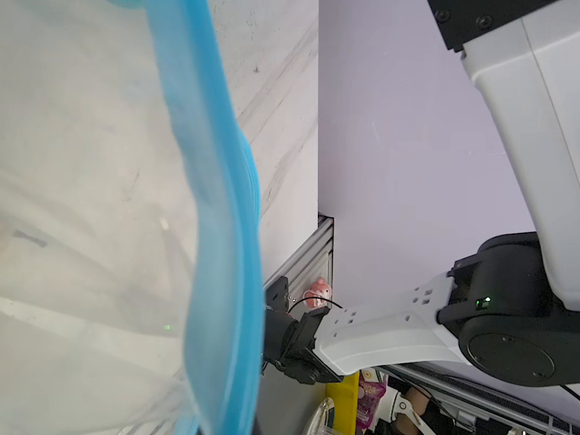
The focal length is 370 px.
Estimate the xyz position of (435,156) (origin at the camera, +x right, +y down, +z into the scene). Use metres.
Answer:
(0.245, -0.101, 0.688)

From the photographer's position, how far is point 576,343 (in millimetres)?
252

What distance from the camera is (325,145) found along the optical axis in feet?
2.504

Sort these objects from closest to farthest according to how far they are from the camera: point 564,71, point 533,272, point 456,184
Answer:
point 564,71, point 533,272, point 456,184

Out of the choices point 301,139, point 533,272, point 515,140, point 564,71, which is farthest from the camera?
point 301,139

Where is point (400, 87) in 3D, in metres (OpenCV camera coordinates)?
(0.181, -0.208, 0.664)

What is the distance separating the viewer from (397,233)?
779mm

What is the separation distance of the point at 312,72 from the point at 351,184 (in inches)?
9.43

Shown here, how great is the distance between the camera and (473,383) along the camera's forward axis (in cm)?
84.8

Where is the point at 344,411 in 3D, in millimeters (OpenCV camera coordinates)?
(126, 443, 949)

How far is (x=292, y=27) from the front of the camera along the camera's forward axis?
0.540 metres

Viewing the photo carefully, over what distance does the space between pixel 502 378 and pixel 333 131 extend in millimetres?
523

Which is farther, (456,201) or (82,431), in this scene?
(456,201)

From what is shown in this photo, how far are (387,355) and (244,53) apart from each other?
35.5cm

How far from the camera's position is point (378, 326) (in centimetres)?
38.9

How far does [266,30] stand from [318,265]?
1.490 feet

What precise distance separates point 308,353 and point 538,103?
0.367 metres

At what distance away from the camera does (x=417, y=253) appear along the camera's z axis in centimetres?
78.0

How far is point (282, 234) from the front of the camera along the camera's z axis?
62.0 centimetres

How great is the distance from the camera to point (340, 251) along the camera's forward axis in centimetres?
85.6

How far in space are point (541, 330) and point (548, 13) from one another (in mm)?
174

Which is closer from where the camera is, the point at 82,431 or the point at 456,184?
the point at 82,431
